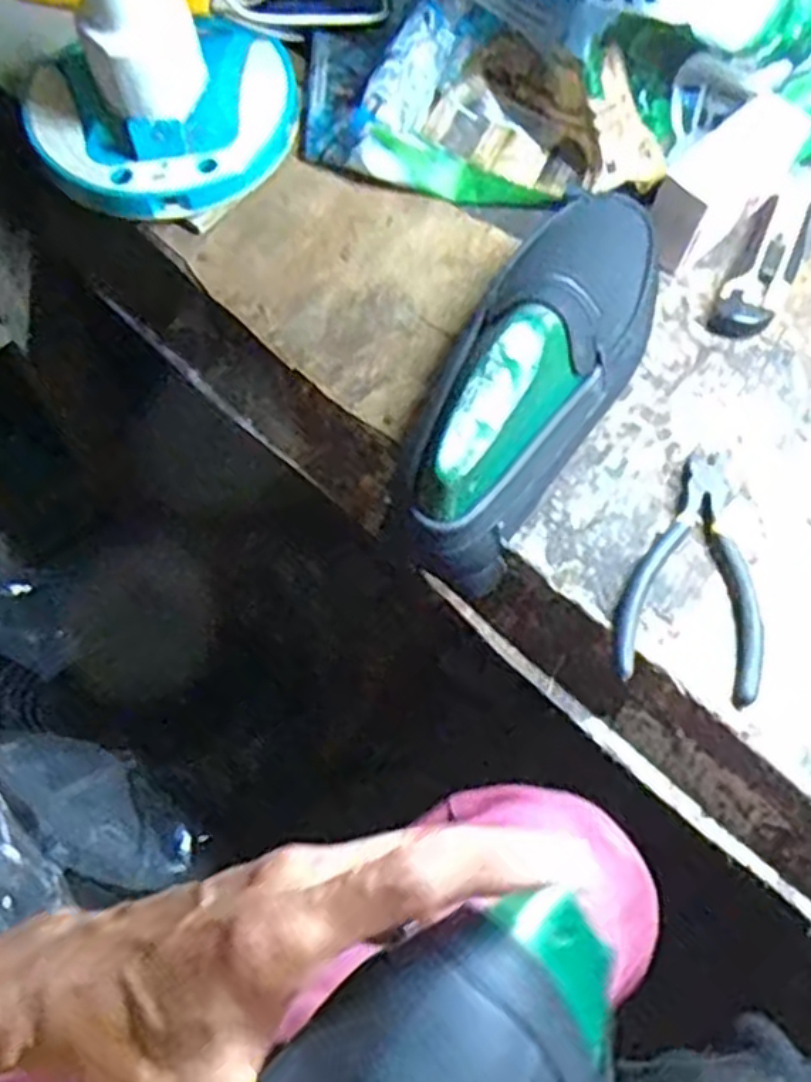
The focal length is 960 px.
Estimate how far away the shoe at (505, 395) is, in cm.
53.4
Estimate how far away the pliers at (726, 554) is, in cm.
52.3
